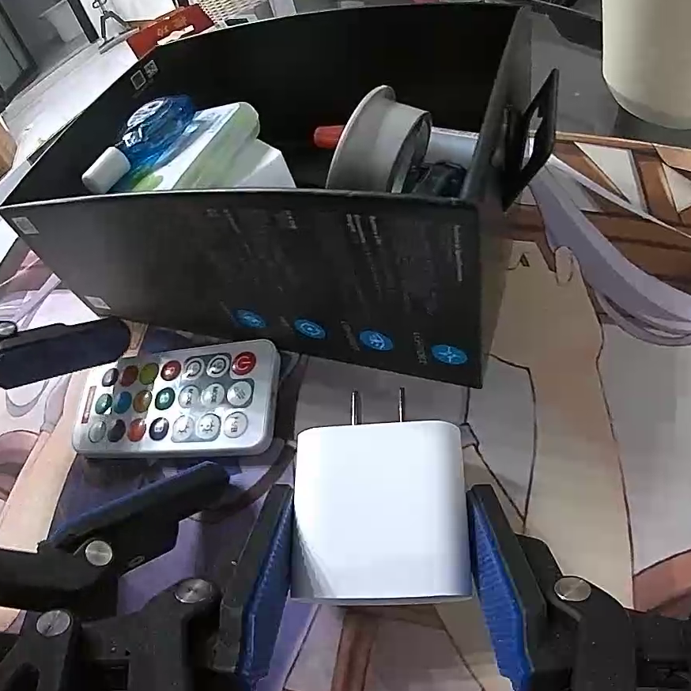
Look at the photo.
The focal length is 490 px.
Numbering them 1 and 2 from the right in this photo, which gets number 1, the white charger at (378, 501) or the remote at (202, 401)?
the white charger
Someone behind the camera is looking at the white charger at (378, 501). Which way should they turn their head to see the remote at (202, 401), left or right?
left
